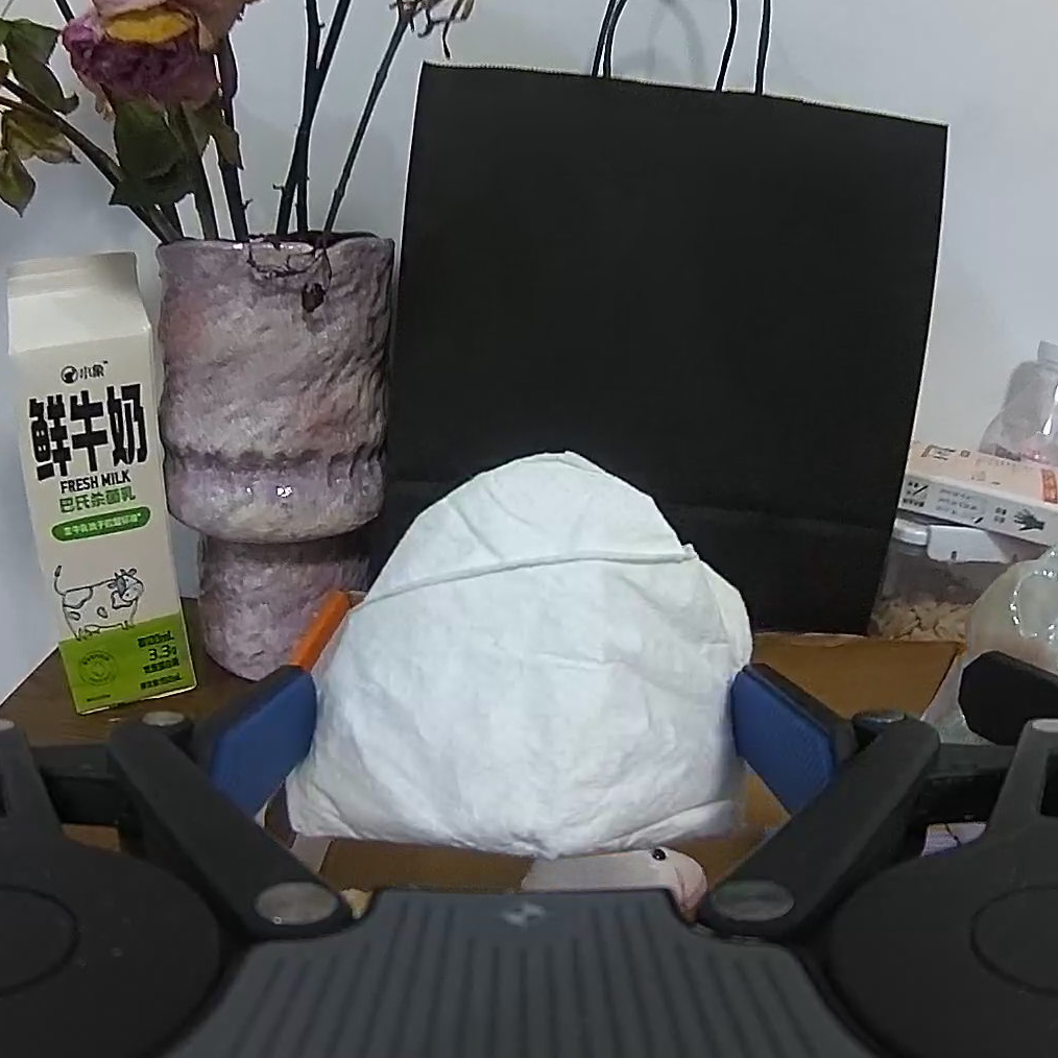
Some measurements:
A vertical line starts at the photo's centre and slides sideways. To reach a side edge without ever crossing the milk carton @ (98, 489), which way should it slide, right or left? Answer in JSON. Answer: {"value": "right"}
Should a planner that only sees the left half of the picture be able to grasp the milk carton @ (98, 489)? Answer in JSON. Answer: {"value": "yes"}
